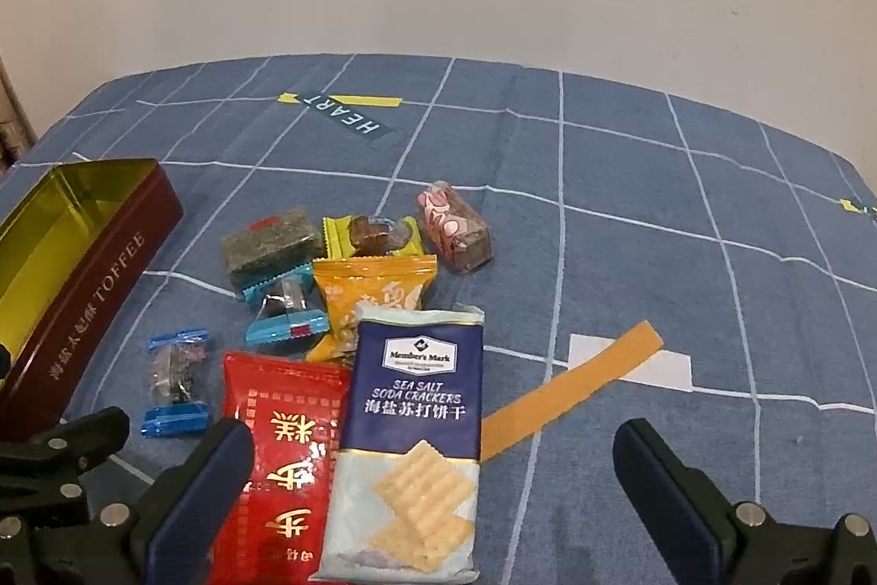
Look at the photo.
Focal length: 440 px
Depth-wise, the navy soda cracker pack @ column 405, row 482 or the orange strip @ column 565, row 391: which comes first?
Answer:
Closer: the navy soda cracker pack
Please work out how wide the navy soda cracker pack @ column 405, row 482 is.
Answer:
It measures about 5.2 centimetres.
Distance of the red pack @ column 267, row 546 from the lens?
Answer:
Roughly 14.1 centimetres from the viewpoint.
